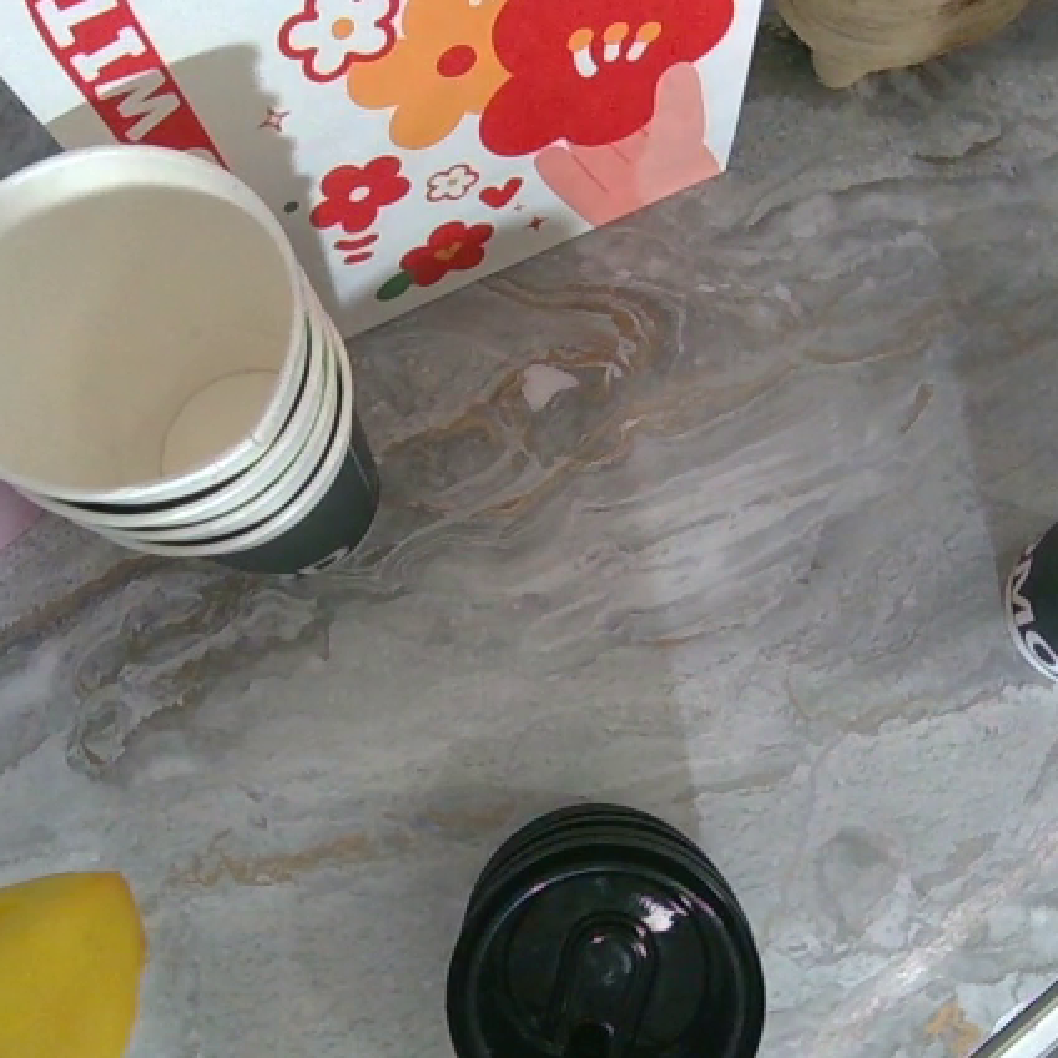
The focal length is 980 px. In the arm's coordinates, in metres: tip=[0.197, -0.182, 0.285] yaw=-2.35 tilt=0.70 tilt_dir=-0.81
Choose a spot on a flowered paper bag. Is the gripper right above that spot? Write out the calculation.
Flowered paper bag: pixel (425, 106)
Spot straight below the gripper: (607, 845)
Error right in the picture ≈ -0.056 m
Error up in the picture ≈ 0.216 m
Picture right, in the arm's axes = (cos(yaw), sin(yaw)) = (cos(-2.35), sin(-2.35)) = (-0.703, -0.711)
Picture up, in the arm's axes = (-sin(yaw), cos(yaw)) = (0.711, -0.703)
Move = error right × picture right + error up × picture up = -0.056 × (-0.703, -0.711) + 0.216 × (0.711, -0.703) = (0.193, -0.112) m
New position = tip + move = (0.197, -0.182) + (0.193, -0.112) = (0.390, -0.294) m
Distance to move = √(0.193² + (-0.112)²) = 0.223 m
Lined up (within 0.02 m)? 0.223 ≥ 0.02, so no
